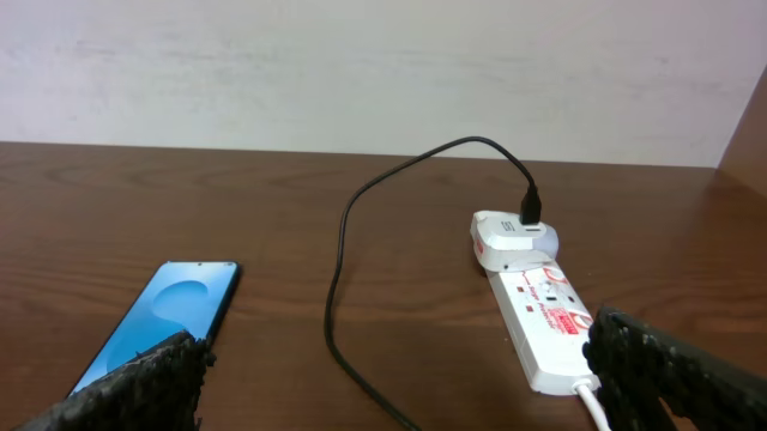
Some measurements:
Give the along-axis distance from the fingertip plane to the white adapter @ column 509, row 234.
The along-axis distance from the fingertips to the white adapter @ column 509, row 234 works out to 22.0 cm.
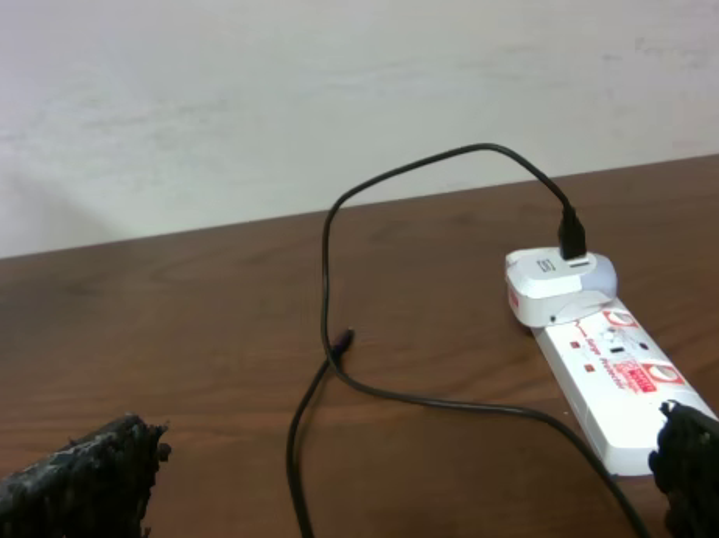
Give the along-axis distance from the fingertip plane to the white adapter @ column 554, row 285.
The along-axis distance from the fingertips to the white adapter @ column 554, row 285 works out to 22.7 cm.
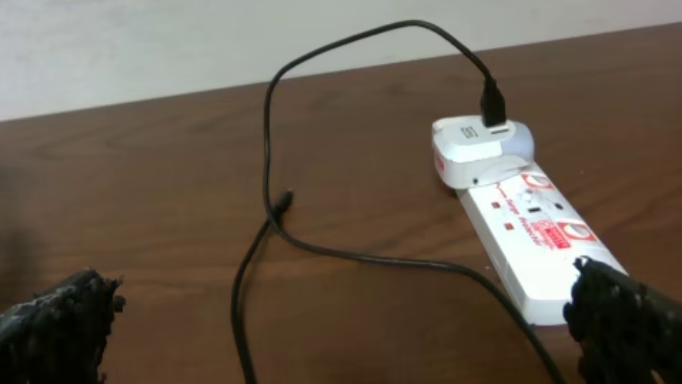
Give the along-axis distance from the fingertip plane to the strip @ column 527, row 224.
The along-axis distance from the fingertips to the strip @ column 527, row 224 works out to 17.1 cm.
